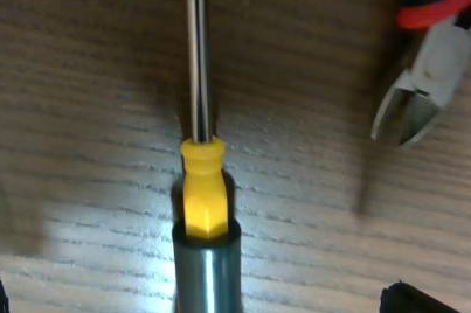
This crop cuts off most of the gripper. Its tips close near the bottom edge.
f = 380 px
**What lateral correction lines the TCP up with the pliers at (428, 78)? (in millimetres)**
Looks like 54 mm to the right.

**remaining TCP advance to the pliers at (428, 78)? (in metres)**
Roughly 0.016 m.

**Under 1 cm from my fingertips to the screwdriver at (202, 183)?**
no

